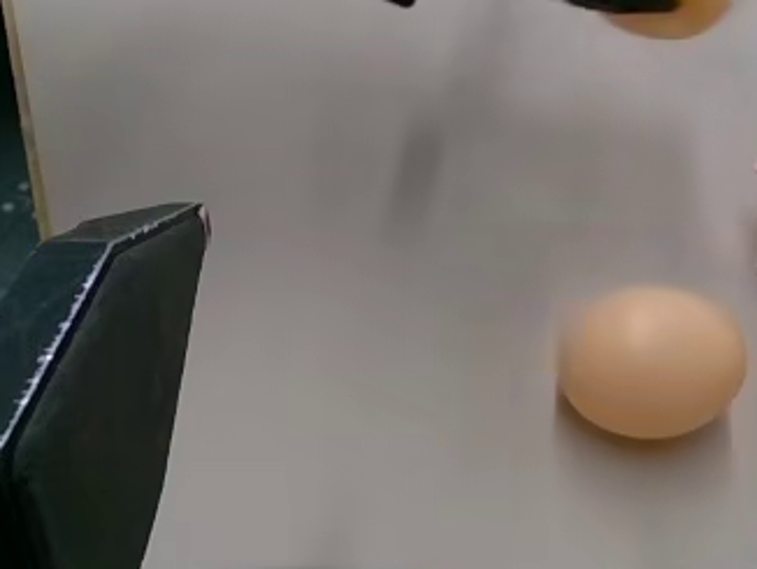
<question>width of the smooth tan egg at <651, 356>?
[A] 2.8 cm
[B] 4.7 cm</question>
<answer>[B]</answer>
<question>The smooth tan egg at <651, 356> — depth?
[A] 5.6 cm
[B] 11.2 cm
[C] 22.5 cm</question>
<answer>[C]</answer>
